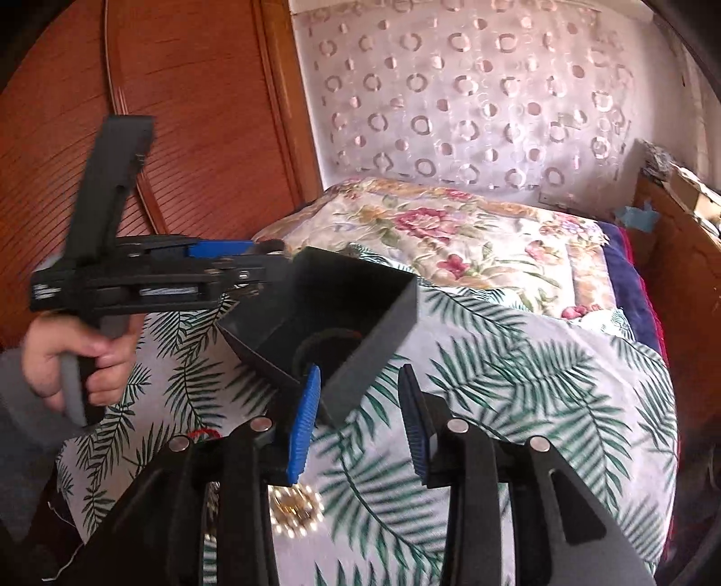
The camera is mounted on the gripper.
camera range to the surface at column 336, row 159: 2087 mm.
camera range to the surface at column 398, row 311: 210 mm.
camera range to the surface at column 449, row 123: 1516 mm.
camera range to the surface at column 508, row 215: 1014 mm.
camera range to the surface at column 320, row 173: 2236 mm.
camera range to the surface at column 317, row 512: 144 mm.
estimated depth of the surface at column 371, row 366: 204 mm.
